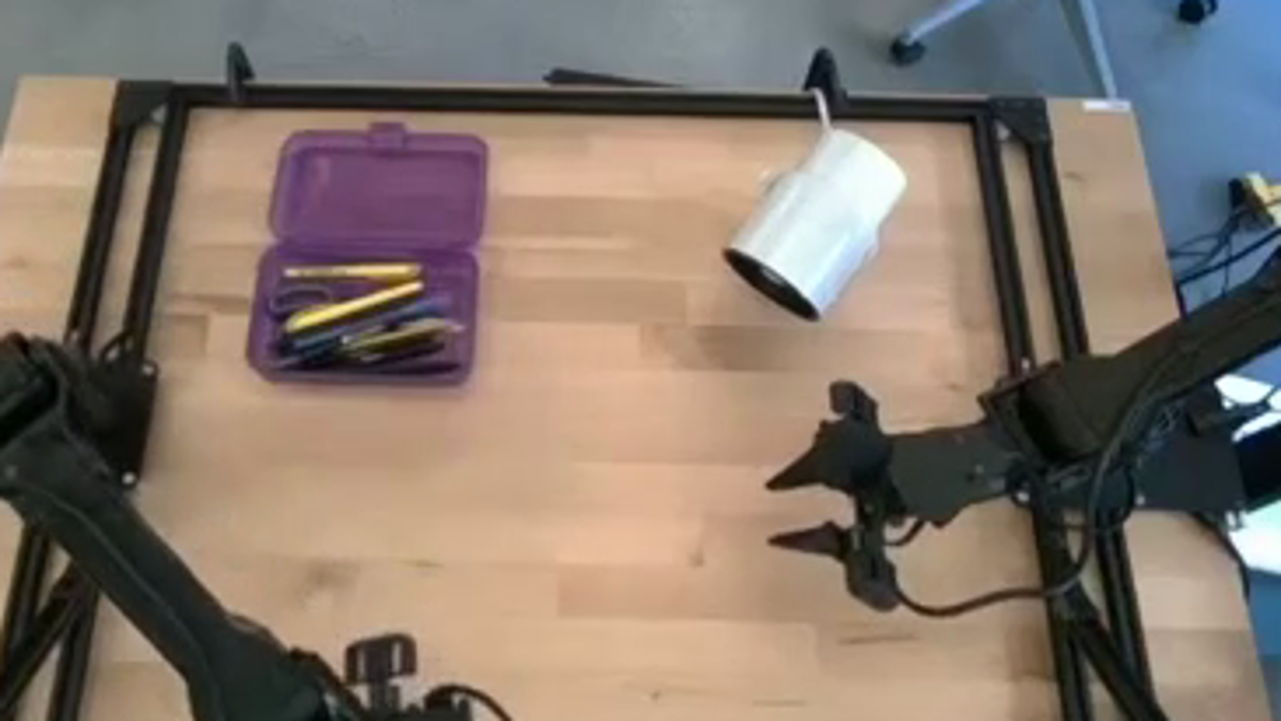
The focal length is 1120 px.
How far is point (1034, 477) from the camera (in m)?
0.77
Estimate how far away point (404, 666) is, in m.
0.82
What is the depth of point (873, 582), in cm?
81.9
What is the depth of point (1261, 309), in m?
0.73
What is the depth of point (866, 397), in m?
0.92
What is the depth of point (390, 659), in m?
0.82
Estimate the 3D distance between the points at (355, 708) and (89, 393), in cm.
38.4
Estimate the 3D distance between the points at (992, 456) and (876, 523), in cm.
15.0
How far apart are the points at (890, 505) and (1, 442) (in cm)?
61.8
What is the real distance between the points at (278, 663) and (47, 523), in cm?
15.4
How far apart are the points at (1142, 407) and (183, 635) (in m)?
0.64
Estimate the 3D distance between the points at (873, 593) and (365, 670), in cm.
37.9
